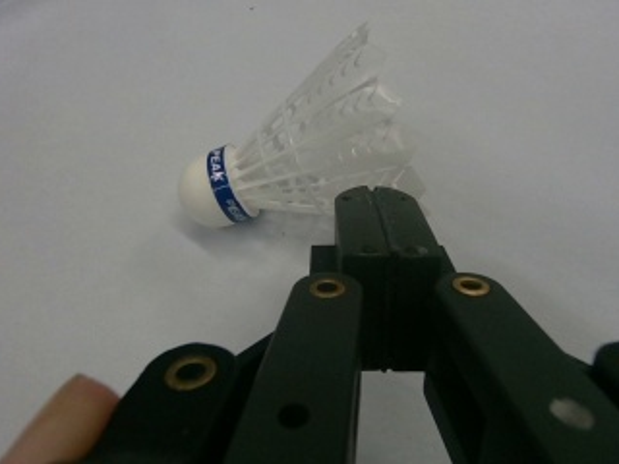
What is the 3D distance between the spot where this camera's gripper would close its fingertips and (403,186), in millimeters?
28

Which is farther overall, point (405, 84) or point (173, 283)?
point (405, 84)

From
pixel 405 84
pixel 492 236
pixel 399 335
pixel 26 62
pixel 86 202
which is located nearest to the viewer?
pixel 399 335

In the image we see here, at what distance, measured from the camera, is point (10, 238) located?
0.527 feet

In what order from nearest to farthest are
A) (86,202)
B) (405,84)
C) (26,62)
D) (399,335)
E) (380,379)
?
1. (399,335)
2. (380,379)
3. (86,202)
4. (405,84)
5. (26,62)

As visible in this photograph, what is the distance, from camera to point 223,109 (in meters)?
0.189

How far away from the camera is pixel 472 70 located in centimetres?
19.2

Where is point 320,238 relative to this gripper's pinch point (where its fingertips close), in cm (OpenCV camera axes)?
(-1.4, -0.4, 3.6)

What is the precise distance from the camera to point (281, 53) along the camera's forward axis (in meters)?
0.208

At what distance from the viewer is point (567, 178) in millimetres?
155

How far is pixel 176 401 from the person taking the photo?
0.183 feet

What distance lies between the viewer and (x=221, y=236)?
15.3 centimetres

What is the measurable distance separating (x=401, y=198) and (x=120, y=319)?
0.320 ft

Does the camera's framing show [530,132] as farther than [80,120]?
No

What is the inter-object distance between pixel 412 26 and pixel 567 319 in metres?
0.163

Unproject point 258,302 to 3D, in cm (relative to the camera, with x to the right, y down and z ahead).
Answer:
(-1.6, 2.3, 13.8)

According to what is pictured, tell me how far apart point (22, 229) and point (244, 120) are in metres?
0.093

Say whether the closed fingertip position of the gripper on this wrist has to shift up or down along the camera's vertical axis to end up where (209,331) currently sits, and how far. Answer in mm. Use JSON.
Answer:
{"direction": "down", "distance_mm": 25}

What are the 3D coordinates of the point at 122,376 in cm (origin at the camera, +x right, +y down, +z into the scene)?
(-5.6, 4.3, 13.1)

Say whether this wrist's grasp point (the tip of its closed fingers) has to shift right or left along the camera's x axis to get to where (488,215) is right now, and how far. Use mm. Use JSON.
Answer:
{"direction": "right", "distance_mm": 48}

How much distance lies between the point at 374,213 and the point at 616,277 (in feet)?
0.312

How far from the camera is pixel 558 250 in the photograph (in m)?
0.139

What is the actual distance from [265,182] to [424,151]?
76 millimetres

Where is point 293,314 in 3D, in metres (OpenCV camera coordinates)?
(-0.003, 0.013, 0.069)

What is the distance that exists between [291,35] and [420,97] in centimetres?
7.7

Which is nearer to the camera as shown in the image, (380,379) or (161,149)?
(380,379)

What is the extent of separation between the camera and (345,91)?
0.345ft
